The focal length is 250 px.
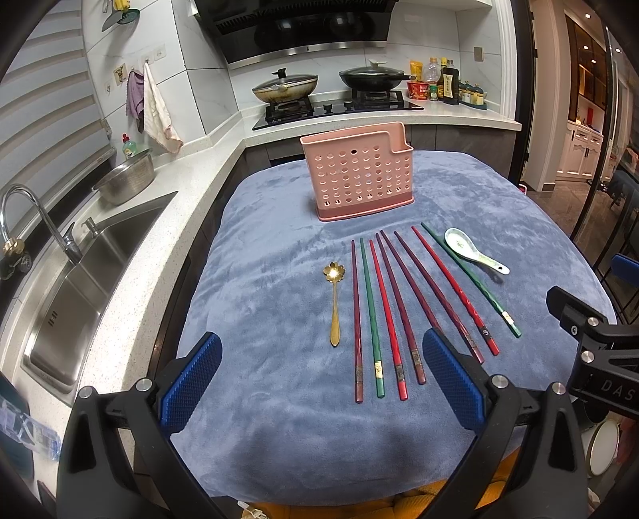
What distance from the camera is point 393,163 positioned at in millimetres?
385

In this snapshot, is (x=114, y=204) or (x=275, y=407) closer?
(x=275, y=407)

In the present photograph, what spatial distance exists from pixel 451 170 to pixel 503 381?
0.58 meters

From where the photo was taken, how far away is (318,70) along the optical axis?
43.94 inches

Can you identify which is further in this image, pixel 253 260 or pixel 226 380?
pixel 253 260

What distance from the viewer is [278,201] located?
52.4 cm

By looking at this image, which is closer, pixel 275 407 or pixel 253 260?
pixel 275 407

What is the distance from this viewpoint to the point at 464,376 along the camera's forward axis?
0.227 ft

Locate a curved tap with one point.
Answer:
(55, 229)

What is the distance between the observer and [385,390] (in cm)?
21.9

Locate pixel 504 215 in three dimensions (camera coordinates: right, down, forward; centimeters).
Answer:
(34.9, -8.2, 36.5)

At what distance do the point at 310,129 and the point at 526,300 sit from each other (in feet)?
2.89

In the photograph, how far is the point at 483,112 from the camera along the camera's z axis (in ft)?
2.94

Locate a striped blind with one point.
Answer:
(43, 119)

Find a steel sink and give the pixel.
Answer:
[92, 272]

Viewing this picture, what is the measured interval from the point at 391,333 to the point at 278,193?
0.41 metres

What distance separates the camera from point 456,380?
7.4 centimetres

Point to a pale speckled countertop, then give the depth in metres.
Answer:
(150, 267), 0.350 metres

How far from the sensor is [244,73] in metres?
1.08

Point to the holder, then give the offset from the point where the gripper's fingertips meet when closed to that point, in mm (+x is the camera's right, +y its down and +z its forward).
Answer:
(357, 171), offset (62, -179, 253)

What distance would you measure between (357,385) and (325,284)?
0.480ft

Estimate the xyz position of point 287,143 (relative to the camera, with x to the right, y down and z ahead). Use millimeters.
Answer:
(-128, -457, 887)
